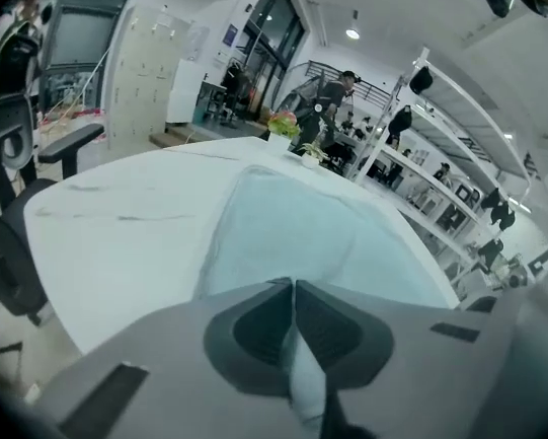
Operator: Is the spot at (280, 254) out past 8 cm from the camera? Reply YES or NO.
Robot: YES
